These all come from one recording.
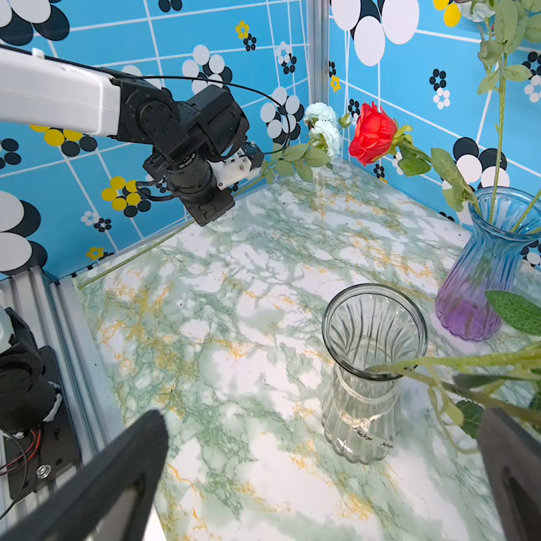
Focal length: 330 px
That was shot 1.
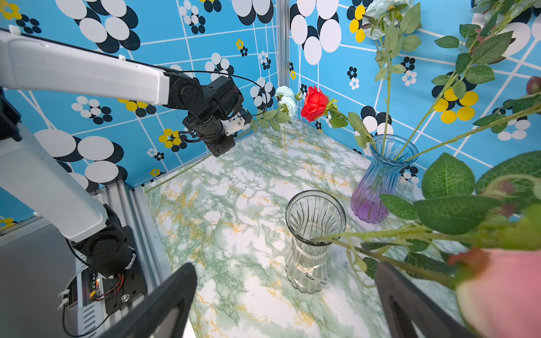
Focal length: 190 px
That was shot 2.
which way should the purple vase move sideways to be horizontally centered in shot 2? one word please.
left
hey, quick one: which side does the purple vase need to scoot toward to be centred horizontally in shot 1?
left
